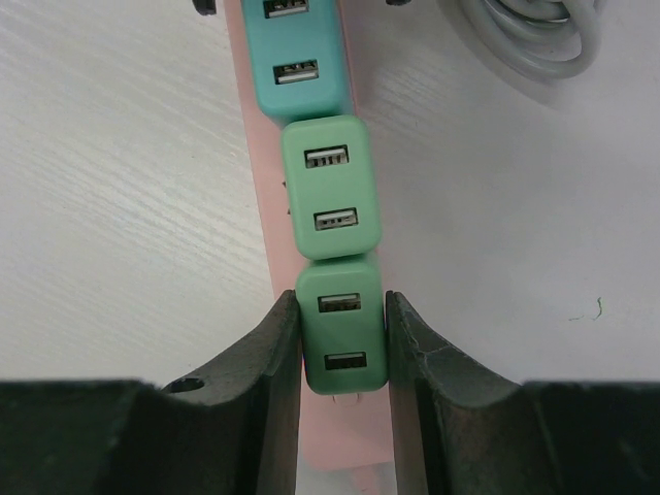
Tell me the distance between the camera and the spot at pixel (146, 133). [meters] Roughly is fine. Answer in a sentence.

The spot at pixel (146, 133) is at a depth of 0.20 metres.

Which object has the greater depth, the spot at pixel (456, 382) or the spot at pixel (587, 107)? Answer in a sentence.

When the spot at pixel (456, 382) and the spot at pixel (587, 107) are compared by camera distance, the farther is the spot at pixel (587, 107).

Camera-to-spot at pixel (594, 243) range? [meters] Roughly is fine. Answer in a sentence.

From where the picture was taken, the spot at pixel (594, 243) is about 0.20 metres away.

